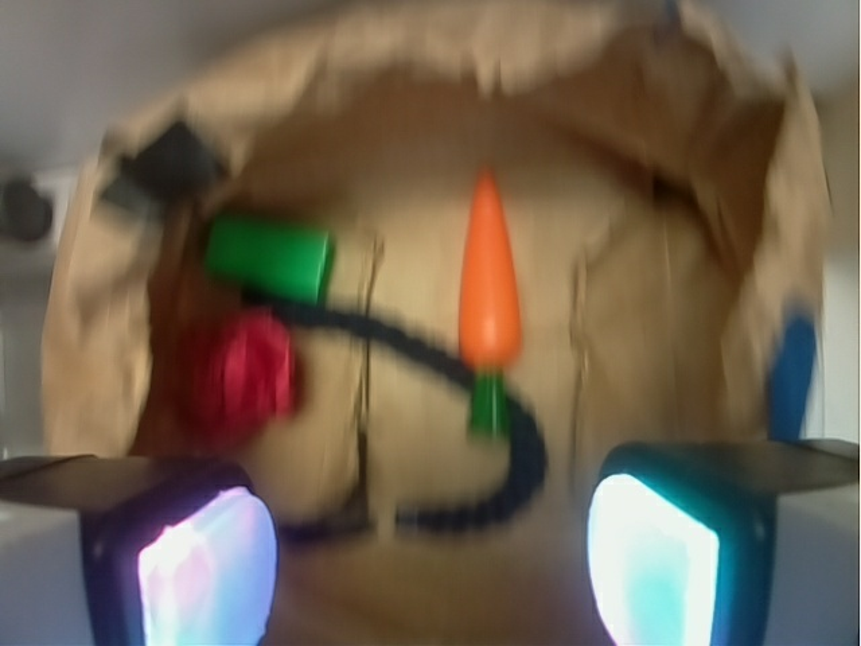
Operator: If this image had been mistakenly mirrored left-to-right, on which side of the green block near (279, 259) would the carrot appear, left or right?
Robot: left
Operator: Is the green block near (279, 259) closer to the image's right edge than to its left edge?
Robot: no
